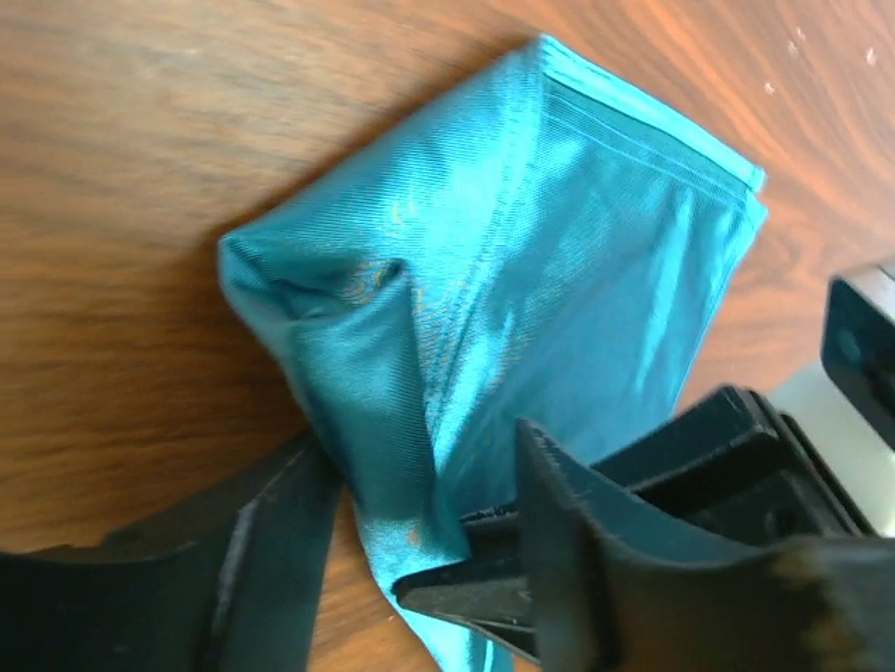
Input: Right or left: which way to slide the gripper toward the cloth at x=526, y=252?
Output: right
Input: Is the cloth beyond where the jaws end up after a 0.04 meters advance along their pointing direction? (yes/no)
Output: yes
